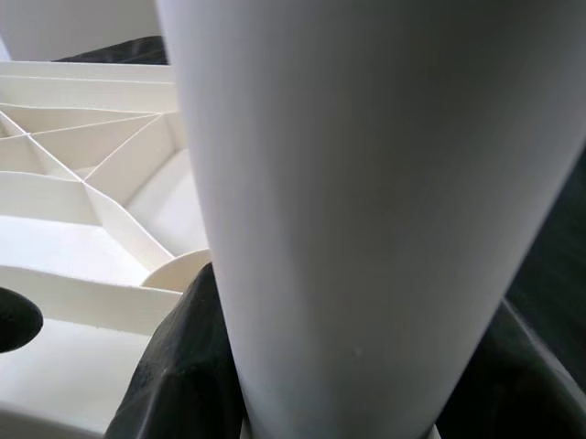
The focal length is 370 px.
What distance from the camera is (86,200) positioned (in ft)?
0.843

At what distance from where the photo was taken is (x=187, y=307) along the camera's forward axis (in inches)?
2.57

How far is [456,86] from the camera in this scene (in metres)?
0.039

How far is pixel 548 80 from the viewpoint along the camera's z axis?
0.133 ft

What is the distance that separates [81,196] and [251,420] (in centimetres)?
24.3

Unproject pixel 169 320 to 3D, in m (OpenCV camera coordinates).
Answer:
(-0.022, 0.019, 0.066)

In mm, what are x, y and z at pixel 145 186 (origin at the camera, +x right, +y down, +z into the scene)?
(-121, -23, 298)

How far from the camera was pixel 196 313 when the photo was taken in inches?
2.51

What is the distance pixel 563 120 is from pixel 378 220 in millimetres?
25

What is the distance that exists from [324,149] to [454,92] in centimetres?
1.5

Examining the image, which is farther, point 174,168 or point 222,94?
point 174,168

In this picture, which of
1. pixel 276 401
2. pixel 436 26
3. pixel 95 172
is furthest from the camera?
pixel 95 172

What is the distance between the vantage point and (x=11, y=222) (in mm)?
265

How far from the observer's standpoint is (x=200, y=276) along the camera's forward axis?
2.90 inches

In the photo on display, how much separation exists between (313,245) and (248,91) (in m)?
0.021

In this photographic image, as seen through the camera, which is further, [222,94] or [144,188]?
[144,188]

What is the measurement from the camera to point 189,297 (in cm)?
6.8

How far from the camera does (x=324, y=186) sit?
4.5cm

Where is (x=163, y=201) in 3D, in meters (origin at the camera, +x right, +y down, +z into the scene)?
(-0.101, -0.010, 0.285)

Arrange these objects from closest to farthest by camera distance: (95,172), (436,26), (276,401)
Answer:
(436,26)
(276,401)
(95,172)

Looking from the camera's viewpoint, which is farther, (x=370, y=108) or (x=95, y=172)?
(x=95, y=172)

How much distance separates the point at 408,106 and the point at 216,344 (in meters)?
0.045
